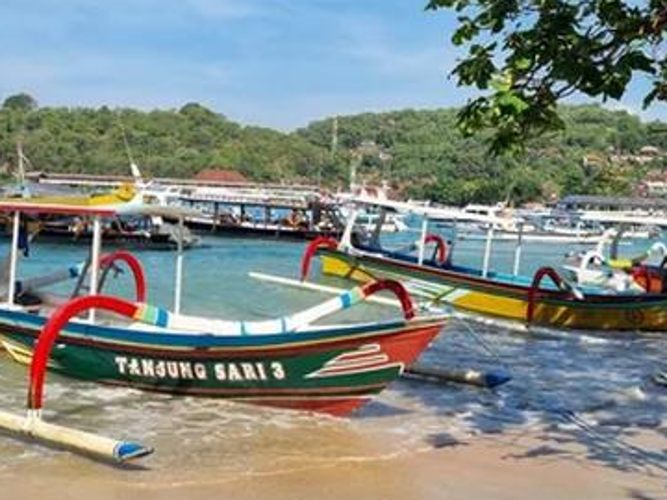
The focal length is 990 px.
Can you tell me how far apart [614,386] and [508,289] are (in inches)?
234

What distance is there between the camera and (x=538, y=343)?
17.4 m

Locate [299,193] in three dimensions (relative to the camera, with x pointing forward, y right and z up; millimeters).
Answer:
(57063, -1959, 3284)

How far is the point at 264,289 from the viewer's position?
26942 millimetres

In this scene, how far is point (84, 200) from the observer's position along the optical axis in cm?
1226

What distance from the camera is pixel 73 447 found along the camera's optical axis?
8.64m

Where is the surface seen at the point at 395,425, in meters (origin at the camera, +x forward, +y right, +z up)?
(10.45, 0.66, -1.84)

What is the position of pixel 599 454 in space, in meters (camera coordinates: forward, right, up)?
(9.10, 2.46, -1.89)

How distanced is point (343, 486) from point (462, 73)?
359 centimetres

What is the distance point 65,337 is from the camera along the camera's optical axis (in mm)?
11266

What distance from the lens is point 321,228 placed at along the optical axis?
5063cm

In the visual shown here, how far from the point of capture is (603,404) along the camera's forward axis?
11.8 meters

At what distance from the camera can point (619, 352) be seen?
16.5 metres

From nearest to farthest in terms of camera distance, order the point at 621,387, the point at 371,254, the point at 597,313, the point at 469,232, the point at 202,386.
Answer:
the point at 202,386 → the point at 621,387 → the point at 597,313 → the point at 371,254 → the point at 469,232

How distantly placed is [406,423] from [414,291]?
10705 mm

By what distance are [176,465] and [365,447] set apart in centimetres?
181

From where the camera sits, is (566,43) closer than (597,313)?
Yes

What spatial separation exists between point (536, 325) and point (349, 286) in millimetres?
7516

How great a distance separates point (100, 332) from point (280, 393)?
217 cm

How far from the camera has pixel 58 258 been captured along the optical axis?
35.9m

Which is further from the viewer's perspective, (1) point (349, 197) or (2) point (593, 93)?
(1) point (349, 197)

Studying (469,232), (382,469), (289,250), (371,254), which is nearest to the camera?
(382,469)

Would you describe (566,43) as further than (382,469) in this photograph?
No
